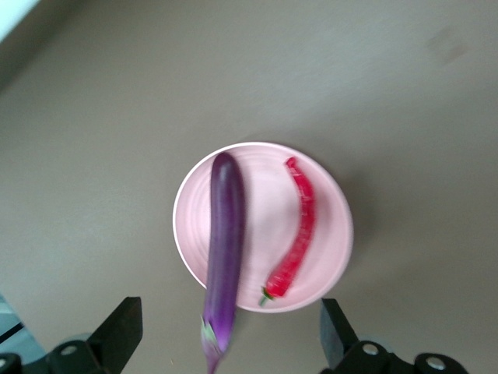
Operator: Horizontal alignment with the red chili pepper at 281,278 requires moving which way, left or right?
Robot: right
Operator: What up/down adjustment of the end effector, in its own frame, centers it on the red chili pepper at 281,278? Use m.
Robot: 0.052 m down
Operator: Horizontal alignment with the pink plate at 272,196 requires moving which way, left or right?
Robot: right
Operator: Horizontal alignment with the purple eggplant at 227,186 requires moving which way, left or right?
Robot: left
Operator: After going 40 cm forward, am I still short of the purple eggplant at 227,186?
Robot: no
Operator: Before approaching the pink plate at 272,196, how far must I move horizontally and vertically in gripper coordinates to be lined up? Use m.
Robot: 0.034 m right, 0.040 m up
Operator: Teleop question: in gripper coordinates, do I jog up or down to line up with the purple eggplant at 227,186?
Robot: up
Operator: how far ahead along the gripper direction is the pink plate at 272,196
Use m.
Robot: 0.177 m
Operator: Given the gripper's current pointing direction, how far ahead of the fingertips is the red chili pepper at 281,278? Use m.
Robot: 0.172 m
